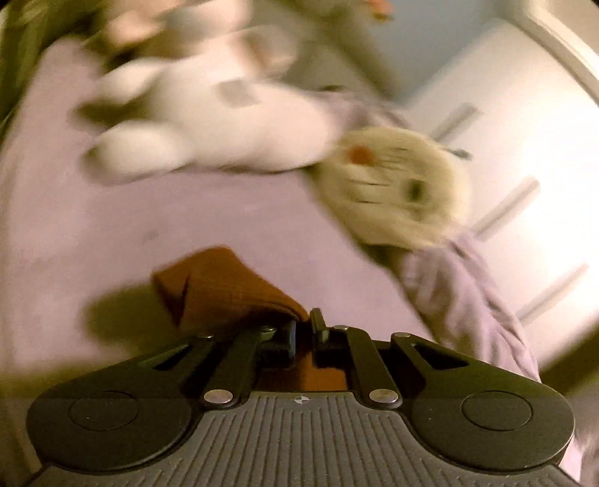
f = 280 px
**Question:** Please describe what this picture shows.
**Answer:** A black gripper holds a piece of brown fabric above a pale purple fabric surface, with a white plush toy and a round, cream-coloured plush item with a face behind it, and white furniture with long handles to the right.

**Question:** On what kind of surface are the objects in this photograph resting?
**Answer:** The objects are resting on a soft surface covered in pale purple fabric, which appears to be a bed.

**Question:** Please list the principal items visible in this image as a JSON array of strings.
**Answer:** ["black gripper", "brown fabric", "white plush toy", "round cream plush item with a face", "pale purple bedding", "white furniture with long handles"]

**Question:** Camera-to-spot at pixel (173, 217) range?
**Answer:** 26.1 centimetres

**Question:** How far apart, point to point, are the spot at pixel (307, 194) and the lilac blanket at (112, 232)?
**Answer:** 38.4 centimetres

